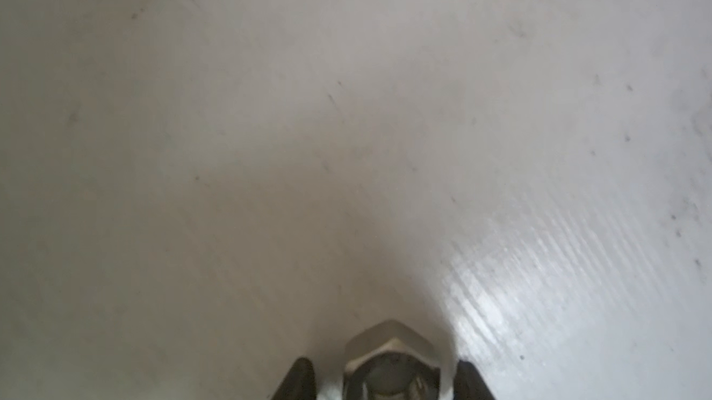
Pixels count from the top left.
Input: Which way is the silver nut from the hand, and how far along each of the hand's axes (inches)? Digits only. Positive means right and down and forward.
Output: [0.0, -0.2, 0.0]
